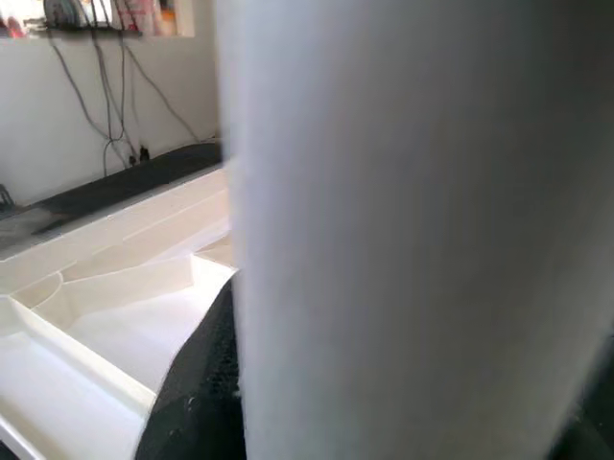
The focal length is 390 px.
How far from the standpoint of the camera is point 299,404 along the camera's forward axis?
2.39 inches

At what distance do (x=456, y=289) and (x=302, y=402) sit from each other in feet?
0.100

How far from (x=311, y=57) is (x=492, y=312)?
36 millimetres

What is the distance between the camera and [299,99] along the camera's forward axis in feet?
0.129

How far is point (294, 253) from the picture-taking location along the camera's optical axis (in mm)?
51

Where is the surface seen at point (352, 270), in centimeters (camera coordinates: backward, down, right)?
(-5.0, 0.6, 0.6)

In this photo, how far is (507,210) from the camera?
0.140ft

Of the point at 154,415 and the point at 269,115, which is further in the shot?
the point at 154,415

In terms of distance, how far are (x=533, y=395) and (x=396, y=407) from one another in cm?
2.0

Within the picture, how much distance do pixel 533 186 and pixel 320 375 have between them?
0.122 ft

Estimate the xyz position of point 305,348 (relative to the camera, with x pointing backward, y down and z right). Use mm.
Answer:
(-56, 18, 0)

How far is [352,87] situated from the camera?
0.131 ft

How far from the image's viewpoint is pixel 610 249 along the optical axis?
1.65 inches

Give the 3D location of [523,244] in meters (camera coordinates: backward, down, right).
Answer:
(-0.042, 0.002, 0.024)

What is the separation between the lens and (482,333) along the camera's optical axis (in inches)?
1.90

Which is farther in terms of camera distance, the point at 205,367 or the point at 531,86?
the point at 205,367

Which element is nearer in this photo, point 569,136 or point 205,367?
point 569,136

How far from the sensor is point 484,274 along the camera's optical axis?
0.146 feet

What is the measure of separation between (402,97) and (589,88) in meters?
0.017

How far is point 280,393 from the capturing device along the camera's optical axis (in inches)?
2.44
